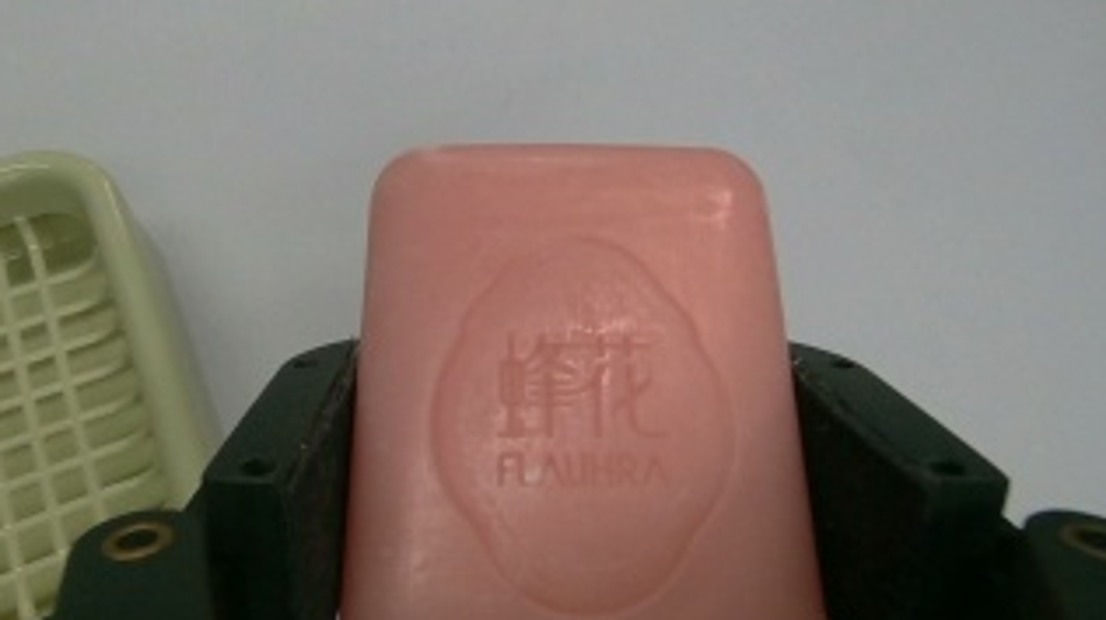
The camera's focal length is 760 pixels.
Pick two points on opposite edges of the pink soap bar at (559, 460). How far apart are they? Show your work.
Physical size ≈ 4.8 cm
Edge pixels: (355, 460), (799, 460)
Size in the image = 799 − 355 = 444 px
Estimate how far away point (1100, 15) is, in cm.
27.9
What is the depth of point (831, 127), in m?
0.244
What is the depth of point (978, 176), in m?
0.238
